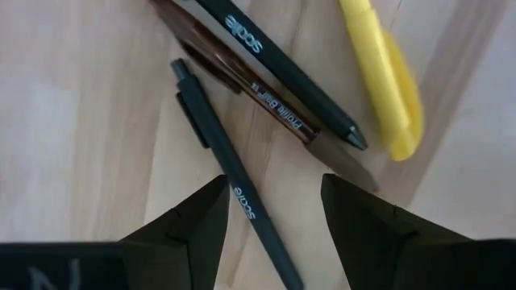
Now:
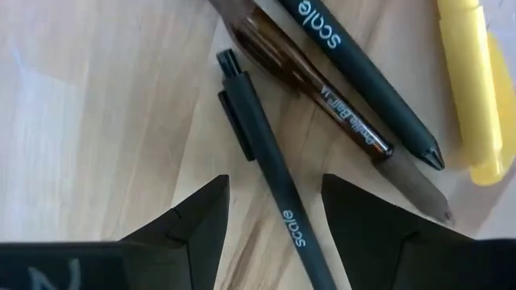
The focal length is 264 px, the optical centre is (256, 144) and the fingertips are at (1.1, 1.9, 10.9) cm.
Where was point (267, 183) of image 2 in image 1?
[220, 166]
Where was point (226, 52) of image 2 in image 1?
[178, 61]
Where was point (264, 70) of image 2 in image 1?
[208, 72]
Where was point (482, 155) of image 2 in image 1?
[395, 133]
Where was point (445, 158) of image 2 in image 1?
[369, 141]
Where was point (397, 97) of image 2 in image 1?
[316, 87]
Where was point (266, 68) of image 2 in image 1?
[209, 71]
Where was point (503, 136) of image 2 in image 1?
[410, 116]
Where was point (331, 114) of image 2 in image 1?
[263, 105]
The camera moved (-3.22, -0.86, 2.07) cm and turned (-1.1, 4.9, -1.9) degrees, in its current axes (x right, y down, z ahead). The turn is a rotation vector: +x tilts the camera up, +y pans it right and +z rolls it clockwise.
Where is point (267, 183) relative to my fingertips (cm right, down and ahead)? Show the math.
In image 1: (220, 166)
Lens distortion: small
Without the rotation = (220, 166) rotated by (1.1, -4.9, 1.9) degrees = (196, 160)
Shift in x = 196 − 267 = -71 px
Pixels from centre = 196 − 256 = -60 px
Depth = (focal length × move right − pixels from centre × move ahead) / shift = (264 × (-3.22) − (-60) × 2.07) / (-71) = (-850.08 − (-124.2)) / (-71) = -725.88 / (-71) = 10.2 cm
Right of the camera = (x − centre x) × depth / focal length = (267 − 256) × 10.2 / 264 = 0.4 cm
Down from the camera = (y − centre y) × depth / focal length = (183 − 144) × 10.2 / 264 = 1.5 cm
From the fingertips = (right, down, depth) − fingertips = (0.4, 1.5, 10.2) − (1.1, 1.9, 10.9) = (-0.7, -0.4, -0.7) cm
Between the fingers? yes
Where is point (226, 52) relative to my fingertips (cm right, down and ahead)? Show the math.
In image 1: (178, 61)
Lens distortion: small
Without the rotation = (178, 61) rotated by (1.1, -4.9, 1.9) degrees = (155, 50)
Shift in x = 155 − 226 = -71 px
Pixels from centre = 155 − 256 = -101 px
Depth = (focal length × move right − pixels from centre × move ahead) / shift = (264 × (-3.22) − (-101) × 2.07) / (-71) = (-850.08 − (-209.07)) / (-71) = -641.01 / (-71) = 9.0 cm
Right of the camera = (x − centre x) × depth / focal length = (226 − 256) × 9.0 / 264 = -1.0 cm
Down from the camera = (y − centre y) × depth / focal length = (52 − 144) × 9.0 / 264 = -3.1 cm
From the fingertips = (right, down, depth) − fingertips = (-1.0, -3.1, 9.0) − (1.1, 1.9, 10.9) = (-2.1, -5.0, -1.9) cm
Between the fingers? no
